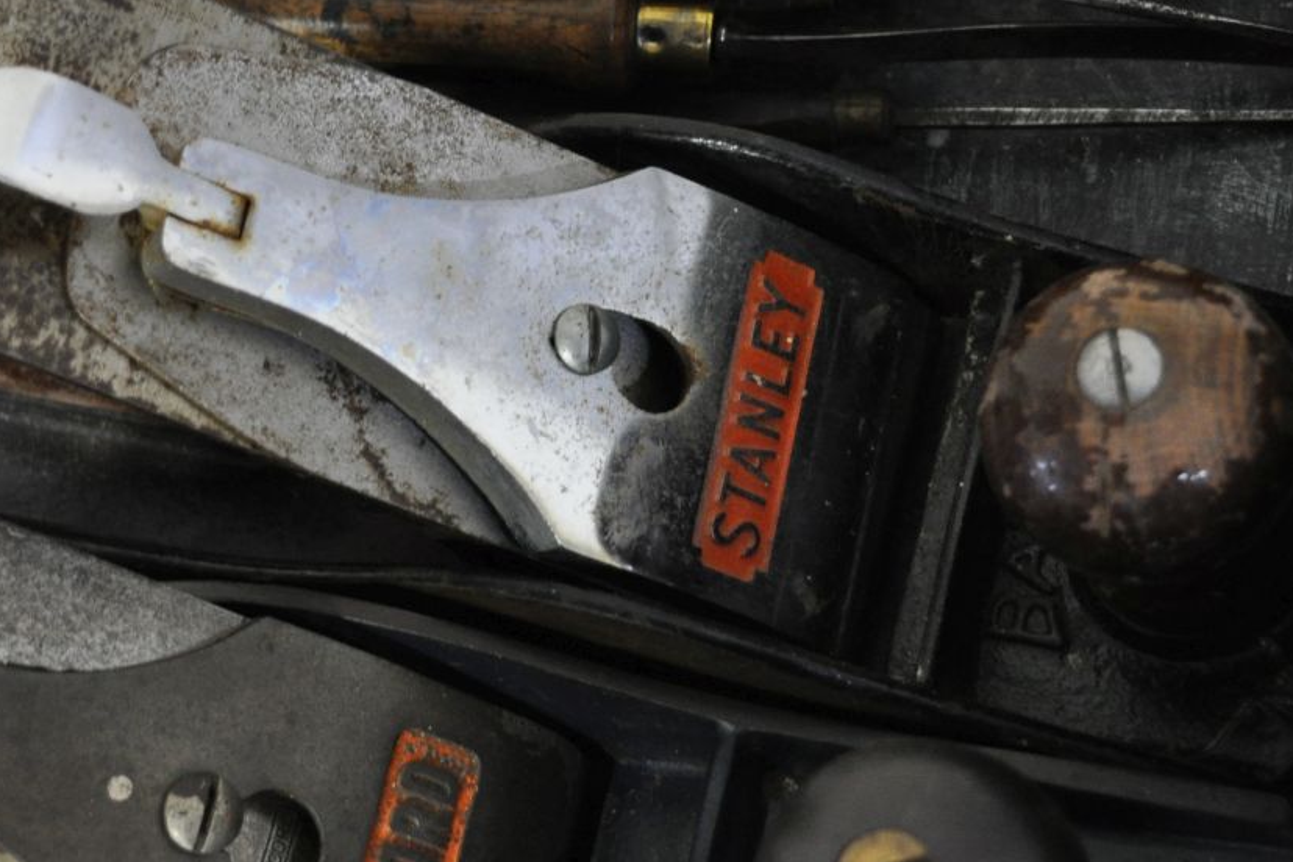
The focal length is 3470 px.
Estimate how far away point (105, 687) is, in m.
0.515
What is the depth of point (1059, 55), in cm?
55.5
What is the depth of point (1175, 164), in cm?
53.9
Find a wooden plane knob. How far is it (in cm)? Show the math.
Position in the image: (1156, 448)
Edges: (1076, 277), (1243, 641)
Apparent span = √((1243 - 1076)² + (641 - 277)²) = 400 px
Physical span ≈ 5.3 cm
Depth = focal length × physical span / apparent span = 3470 × 5.3 / 400 = 46.0 cm
